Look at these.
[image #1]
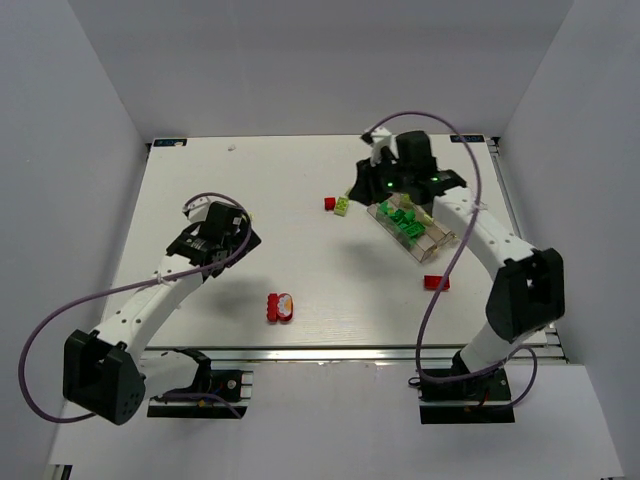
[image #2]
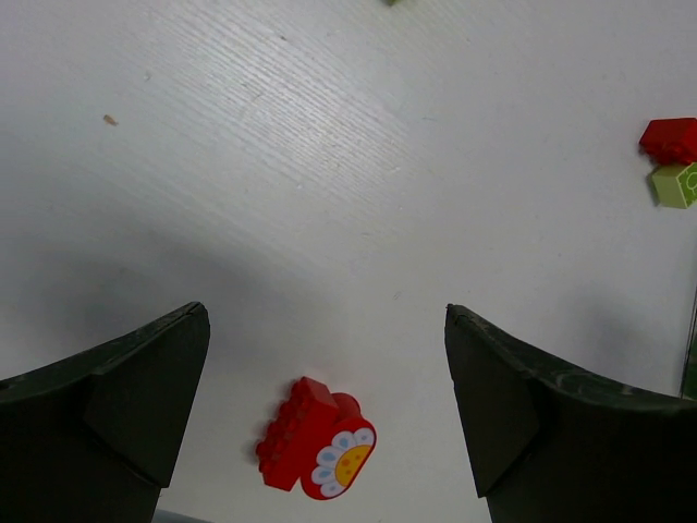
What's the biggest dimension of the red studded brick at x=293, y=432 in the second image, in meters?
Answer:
Approximately 0.069 metres
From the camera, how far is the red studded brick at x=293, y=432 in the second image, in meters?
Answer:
Approximately 0.264 metres
